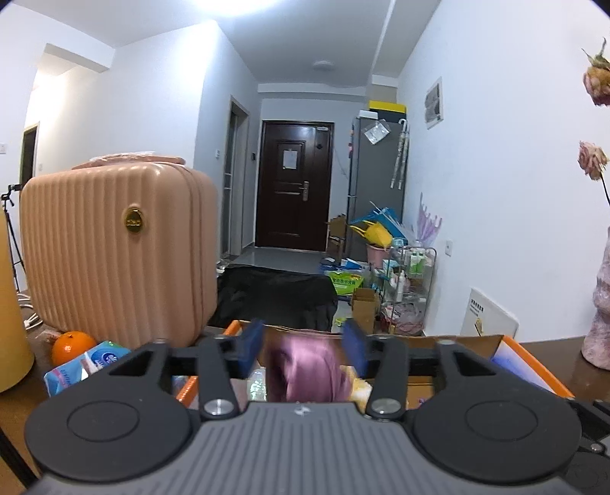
| which nearer the surface at x=345, y=39 vs the surface at x=379, y=320 | The surface at x=379, y=320. |
| depth of the surface at x=312, y=398 | 0.12 metres. |
| range to the surface at x=200, y=321 | 0.34 metres. |
| the surface at x=406, y=134 distance to camera | 2.55 metres. |
